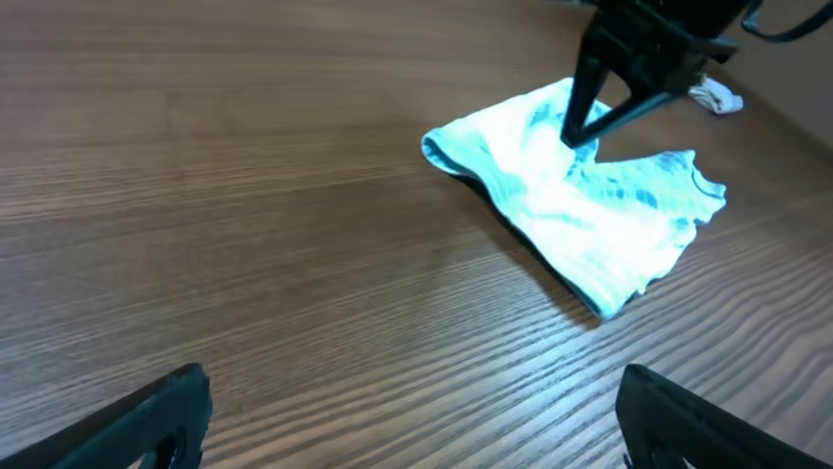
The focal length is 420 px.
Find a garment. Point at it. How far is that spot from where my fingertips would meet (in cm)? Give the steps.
Where the fingertips would meet: pixel (413, 385), depth ≈ 9.5 cm
Garment: pixel (605, 215), depth ≈ 34.2 cm
Forward = object depth - fingertip depth = 34.2 - 9.5 = 24.7 cm
Right of the fingertips ≈ 15.4 cm
Down from the fingertips ≈ -5.0 cm
Straight-line distance = √(forward² + right² + down²) = √(24.7² + 15.4² + (-5.0)²) = 29.5 cm
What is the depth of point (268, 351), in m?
0.195
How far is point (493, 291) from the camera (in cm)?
26.2
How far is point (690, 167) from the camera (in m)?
0.429
